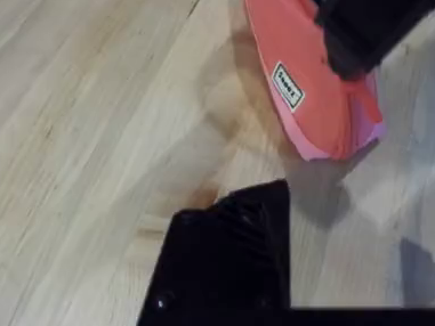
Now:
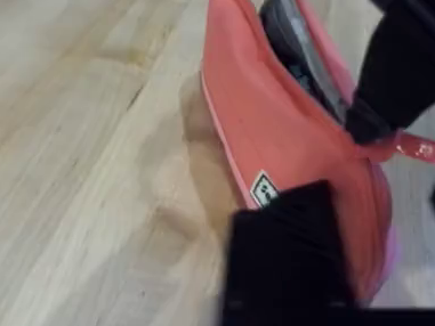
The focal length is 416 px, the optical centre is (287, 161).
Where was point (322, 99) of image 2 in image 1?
[318, 5]
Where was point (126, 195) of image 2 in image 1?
[185, 81]
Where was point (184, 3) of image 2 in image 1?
out of view
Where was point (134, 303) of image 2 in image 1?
[190, 151]
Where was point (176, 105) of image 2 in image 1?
[224, 14]
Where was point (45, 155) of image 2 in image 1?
[131, 52]
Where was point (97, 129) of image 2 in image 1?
[166, 33]
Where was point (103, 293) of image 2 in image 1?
[170, 143]
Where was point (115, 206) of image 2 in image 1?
[178, 89]
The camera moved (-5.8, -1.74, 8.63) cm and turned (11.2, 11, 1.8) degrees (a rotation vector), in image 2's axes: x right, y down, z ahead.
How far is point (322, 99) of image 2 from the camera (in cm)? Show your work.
Match in image 1: (318, 5)
Lens distortion: small
Without the rotation = (318, 5) rotated by (-11.2, -11, -1.8) degrees = (235, 93)
Parallax in x = 235 − 322 = -87 px
Pixels from centre = 235 − 287 = -52 px
Depth = (focal length × move right − pixels from centre × move ahead) ÷ parallax = (416 × (-5.8) − (-52) × 8.63) ÷ (-87) = (-2412.8 − (-448.76)) ÷ (-87) = -1964.04 ÷ (-87) = 22.6 cm
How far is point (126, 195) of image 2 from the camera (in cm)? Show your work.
Match in image 1: (185, 81)
Lens distortion: small
Without the rotation = (185, 81) rotated by (-11.2, -11, -1.8) degrees = (96, 166)
Parallax in x = 96 − 126 = -30 px
Pixels from centre = 96 − 287 = -191 px
Depth = (focal length × move right − pixels from centre × move ahead) ÷ parallax = (416 × (-5.8) − (-191) × 8.63) ÷ (-30) = (-2412.8 − (-1648.33)) ÷ (-30) = -764.47 ÷ (-30) = 25.5 cm
